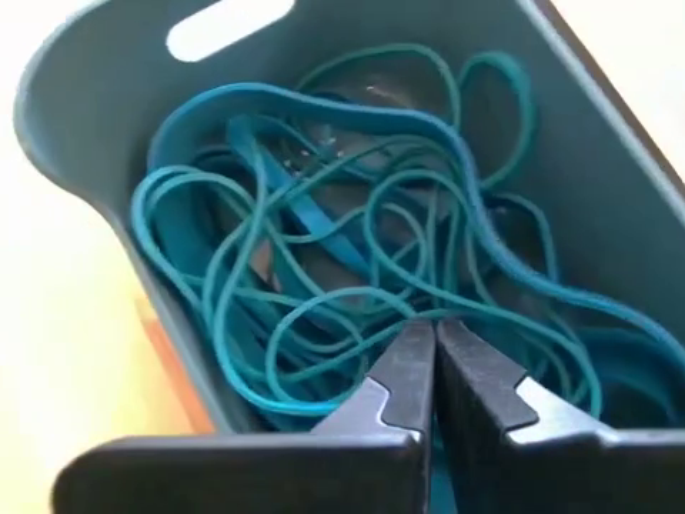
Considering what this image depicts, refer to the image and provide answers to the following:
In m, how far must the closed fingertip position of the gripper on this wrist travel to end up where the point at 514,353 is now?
0.02

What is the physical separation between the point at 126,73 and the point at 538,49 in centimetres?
9.4

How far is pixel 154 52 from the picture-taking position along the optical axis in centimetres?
11.5

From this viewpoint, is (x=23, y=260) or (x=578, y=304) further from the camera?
(x=23, y=260)

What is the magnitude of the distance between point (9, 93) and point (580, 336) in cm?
19.5

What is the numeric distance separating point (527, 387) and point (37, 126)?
0.352 feet

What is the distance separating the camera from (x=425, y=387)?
0.07 meters

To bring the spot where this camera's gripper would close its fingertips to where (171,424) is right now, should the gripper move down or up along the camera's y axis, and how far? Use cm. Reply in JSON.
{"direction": "down", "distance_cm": 3.1}

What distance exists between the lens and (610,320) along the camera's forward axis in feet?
0.33

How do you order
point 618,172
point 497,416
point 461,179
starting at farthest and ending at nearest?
1. point 461,179
2. point 618,172
3. point 497,416

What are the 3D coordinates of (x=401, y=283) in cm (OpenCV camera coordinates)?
(1.6, 0.7, 11.9)

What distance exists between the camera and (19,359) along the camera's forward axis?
151 millimetres

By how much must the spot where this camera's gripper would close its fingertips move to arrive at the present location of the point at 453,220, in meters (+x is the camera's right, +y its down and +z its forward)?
(0.006, -0.028, 0.010)

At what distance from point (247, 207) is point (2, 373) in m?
0.09

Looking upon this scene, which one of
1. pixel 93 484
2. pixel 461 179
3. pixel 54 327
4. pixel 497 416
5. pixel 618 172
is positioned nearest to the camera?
pixel 93 484

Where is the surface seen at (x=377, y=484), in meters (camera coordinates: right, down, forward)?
(0.003, 0.017, 0.035)

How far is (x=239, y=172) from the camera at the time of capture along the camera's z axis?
0.14m

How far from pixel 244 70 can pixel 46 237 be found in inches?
3.37

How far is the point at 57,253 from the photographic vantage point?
15.6 cm

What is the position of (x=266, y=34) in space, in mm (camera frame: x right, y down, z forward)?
(-20, -58, 124)

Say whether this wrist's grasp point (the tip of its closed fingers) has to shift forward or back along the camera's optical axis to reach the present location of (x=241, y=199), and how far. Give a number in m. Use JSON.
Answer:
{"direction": "forward", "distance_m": 0.018}

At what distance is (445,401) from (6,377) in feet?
0.45

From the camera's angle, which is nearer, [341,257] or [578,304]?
[578,304]

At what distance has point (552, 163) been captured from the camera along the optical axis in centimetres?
10.2

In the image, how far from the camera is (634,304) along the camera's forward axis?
0.315 feet

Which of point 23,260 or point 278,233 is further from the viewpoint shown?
point 23,260

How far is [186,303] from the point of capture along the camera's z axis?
0.12m
